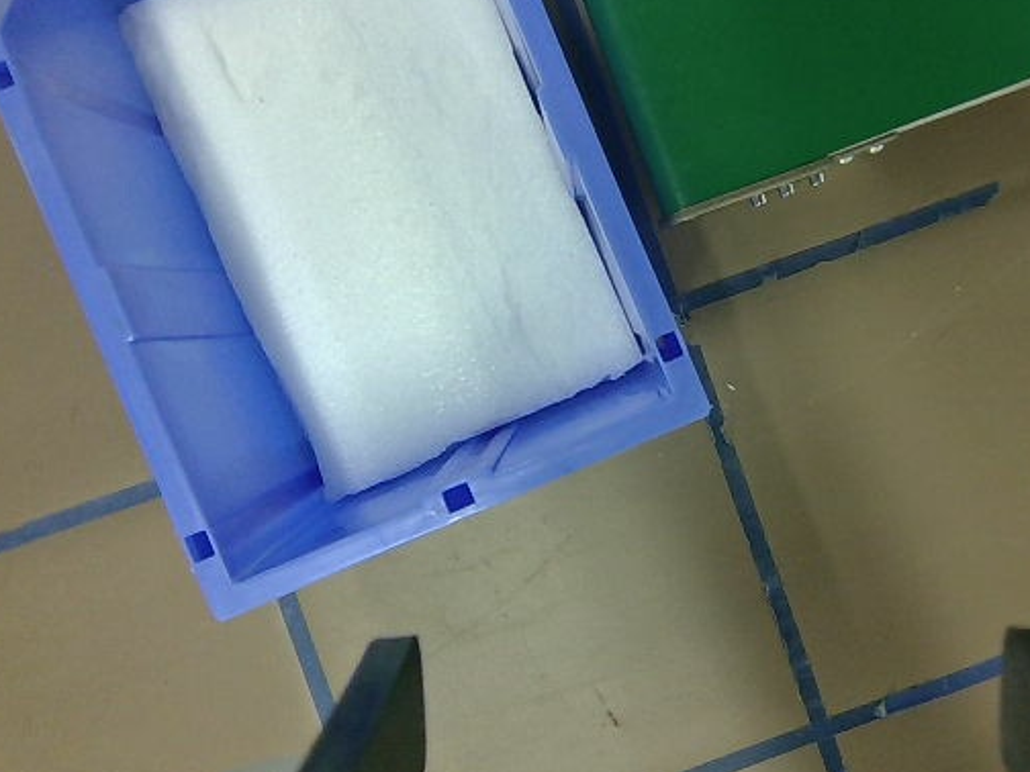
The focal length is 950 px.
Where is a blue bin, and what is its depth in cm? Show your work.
Pixel: (219, 429)
Opposite edges: (77, 287), (571, 80)
Apparent span = √((571 − 77)² + (287 − 80)²) = 536 px
True span ≈ 20.1 cm
Distance from the camera = focal length × true span ÷ apparent span = 950 × 20.1 ÷ 536 = 35.6 cm
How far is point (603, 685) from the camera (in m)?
0.492
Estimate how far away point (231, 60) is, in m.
0.449
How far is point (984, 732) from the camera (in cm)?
50.2
